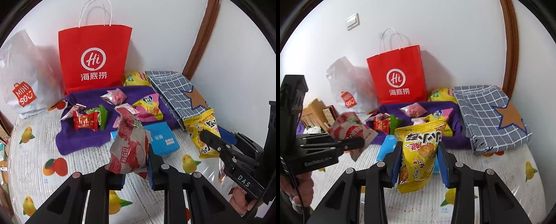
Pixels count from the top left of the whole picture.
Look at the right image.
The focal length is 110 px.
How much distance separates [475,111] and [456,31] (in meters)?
0.36

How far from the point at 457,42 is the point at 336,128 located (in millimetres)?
524

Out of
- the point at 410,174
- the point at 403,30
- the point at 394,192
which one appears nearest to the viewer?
the point at 410,174

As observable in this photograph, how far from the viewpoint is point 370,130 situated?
171 millimetres

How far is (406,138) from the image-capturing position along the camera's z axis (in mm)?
117

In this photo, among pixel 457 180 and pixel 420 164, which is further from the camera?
pixel 420 164

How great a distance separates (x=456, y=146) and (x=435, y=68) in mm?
368

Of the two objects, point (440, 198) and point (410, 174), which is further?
point (440, 198)

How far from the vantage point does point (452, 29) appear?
0.33 meters

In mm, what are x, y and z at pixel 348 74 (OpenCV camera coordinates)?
(-323, -195, 367)

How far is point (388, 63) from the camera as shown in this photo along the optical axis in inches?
14.41

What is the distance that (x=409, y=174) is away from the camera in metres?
0.09

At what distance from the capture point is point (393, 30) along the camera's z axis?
350mm

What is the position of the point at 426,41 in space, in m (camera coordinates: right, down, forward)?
(0.025, -0.339, 0.385)

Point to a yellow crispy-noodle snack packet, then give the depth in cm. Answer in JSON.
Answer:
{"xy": [420, 155], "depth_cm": 9.9}

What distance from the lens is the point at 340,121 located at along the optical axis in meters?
0.14

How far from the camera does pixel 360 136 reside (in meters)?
0.15

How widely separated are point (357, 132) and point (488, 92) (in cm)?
50.0
